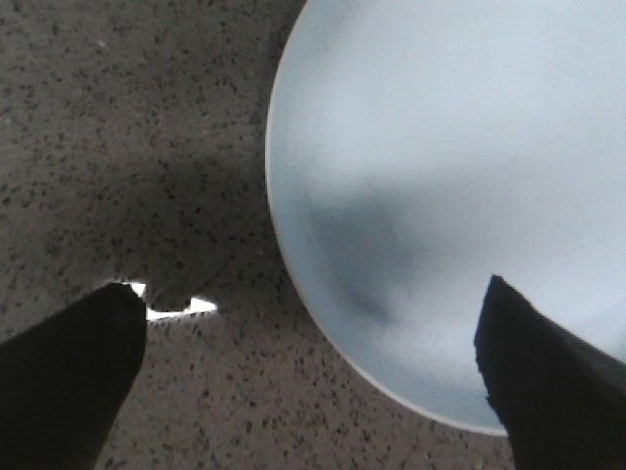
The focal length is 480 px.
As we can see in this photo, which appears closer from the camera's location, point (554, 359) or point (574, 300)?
point (554, 359)

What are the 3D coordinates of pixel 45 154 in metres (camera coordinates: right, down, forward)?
(-0.089, -0.020, 0.160)

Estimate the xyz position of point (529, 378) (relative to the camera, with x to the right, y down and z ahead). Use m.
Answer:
(0.038, 0.029, 0.085)

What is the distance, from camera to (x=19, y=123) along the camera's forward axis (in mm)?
159

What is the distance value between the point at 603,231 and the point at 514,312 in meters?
0.117

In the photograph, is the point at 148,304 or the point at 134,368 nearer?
the point at 134,368

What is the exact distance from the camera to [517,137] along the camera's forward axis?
17.6 cm

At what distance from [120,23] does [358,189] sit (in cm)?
9.7

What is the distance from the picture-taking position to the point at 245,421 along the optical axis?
17.4 cm

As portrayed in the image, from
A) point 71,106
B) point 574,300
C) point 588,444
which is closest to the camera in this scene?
point 588,444

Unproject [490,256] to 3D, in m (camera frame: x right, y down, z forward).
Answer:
(0.065, 0.016, 0.178)

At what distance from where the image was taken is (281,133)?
0.151 metres

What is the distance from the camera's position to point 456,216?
0.176 metres

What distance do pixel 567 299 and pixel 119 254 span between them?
0.539 feet

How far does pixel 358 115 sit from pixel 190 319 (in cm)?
9.3

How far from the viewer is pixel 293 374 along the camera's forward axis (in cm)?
17.5

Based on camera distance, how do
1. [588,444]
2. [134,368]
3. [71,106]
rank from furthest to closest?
1. [71,106]
2. [134,368]
3. [588,444]

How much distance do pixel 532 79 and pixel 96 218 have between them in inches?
6.36

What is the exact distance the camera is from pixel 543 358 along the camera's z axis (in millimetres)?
81

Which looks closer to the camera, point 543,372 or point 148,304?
point 543,372

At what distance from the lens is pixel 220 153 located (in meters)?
0.166

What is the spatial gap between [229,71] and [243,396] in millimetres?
114

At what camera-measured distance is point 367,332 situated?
0.548ft
